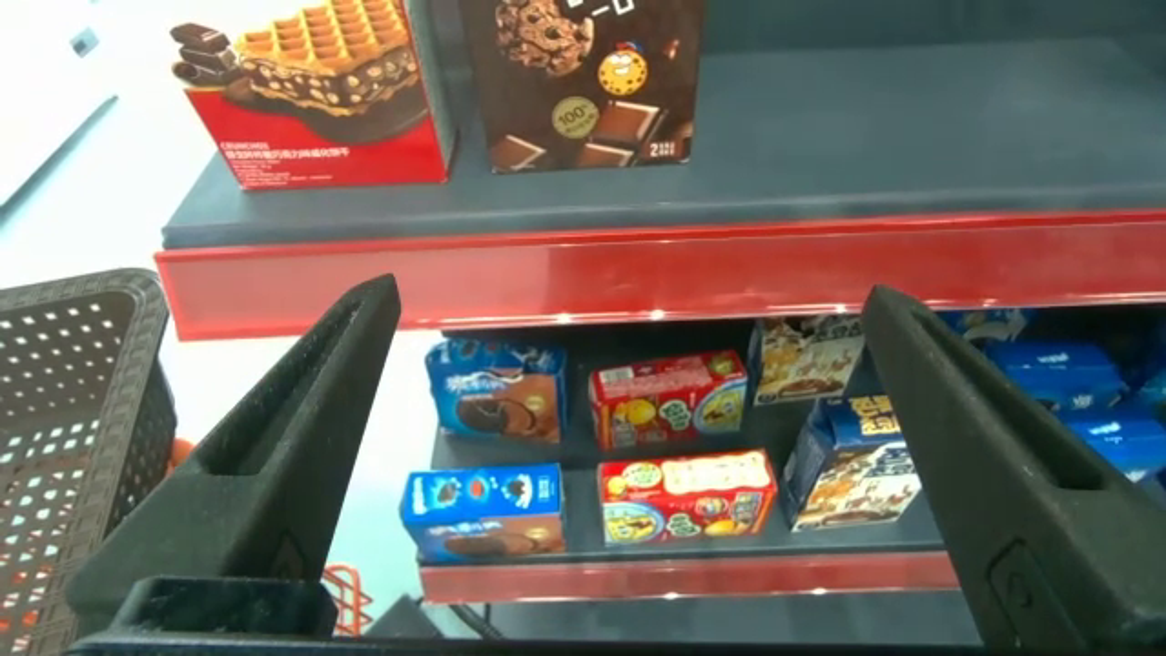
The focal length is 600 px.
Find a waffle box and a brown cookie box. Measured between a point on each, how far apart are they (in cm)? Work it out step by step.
Waffle box: at (321, 82), depth ≈ 22.4 cm
Brown cookie box: at (583, 73), depth ≈ 22.5 cm
Difference across the image ≈ 9.9 cm
Depth difference = 22.5 − 22.4 = 0.1 cm
Total distance = √(difference across the image² + depth difference²) = √(9.9² + 0.1²) = 9.9 cm
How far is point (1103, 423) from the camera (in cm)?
48.0
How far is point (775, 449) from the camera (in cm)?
59.1
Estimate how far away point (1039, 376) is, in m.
0.497
